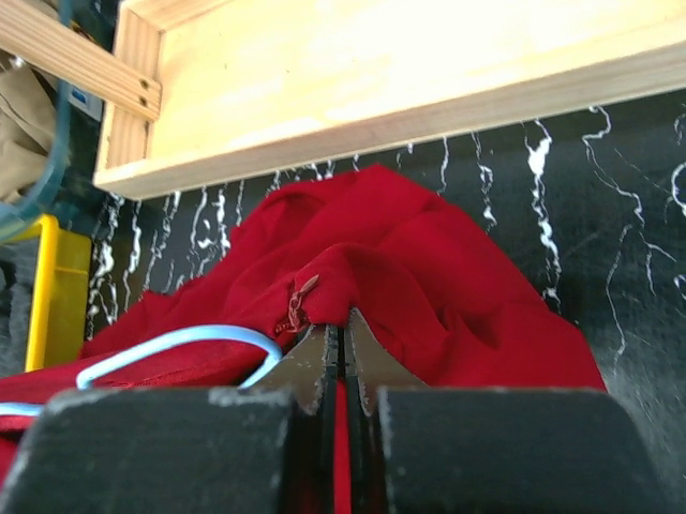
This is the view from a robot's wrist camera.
**what is distance of point (36, 53) to the camera
Measure in mm. Format: JSON**
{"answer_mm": 382}

**Tell me the distance from the viewpoint to point (448, 429). Measure in mm. Format: JSON**
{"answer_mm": 32}

**What's the distance to point (370, 192) from the camera position? Measure in mm. Format: JSON**
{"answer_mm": 322}

**Which sits closer to the camera, point (578, 94) or point (599, 379), in this frame? Format: JSON**
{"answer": "point (599, 379)"}

**If I'm looking through this camera, how far away is point (519, 54)? Measure in mm. Format: JSON**
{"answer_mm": 317}

